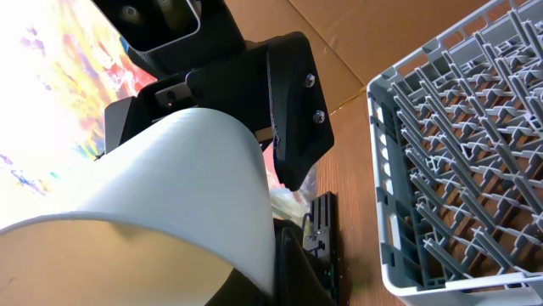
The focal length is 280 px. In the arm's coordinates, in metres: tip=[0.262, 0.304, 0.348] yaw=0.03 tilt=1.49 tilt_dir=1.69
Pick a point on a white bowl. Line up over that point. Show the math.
White bowl: at (162, 195)
Going straight down, the gripper lands at: (268, 253)
Gap right in the picture ≈ 0.010 m, after correcting for the viewing angle (in raw pixels, the point is left of the landing spot)
Gap up in the picture ≈ -0.013 m, after correcting for the viewing angle (in raw pixels, the point is above the landing spot)
Picture right, in the arm's axes = (cos(yaw), sin(yaw)) = (cos(0.03), sin(0.03)) = (1.000, 0.030)
Picture up, in the arm's axes = (-sin(yaw), cos(yaw)) = (-0.030, 1.000)
Move = gap right · picture right + gap up · picture up = 0.010 · (1.000, 0.030) + (-0.013) · (-0.030, 1.000) = (0.010, -0.013) m
Goal = tip + move = (0.262, 0.304) + (0.010, -0.013) = (0.272, 0.291) m
Length of the move = √(0.010² + (-0.013)²) = 0.016 m
Lined up before moving (within 0.02 m)? 0.016 < 0.02, so yes
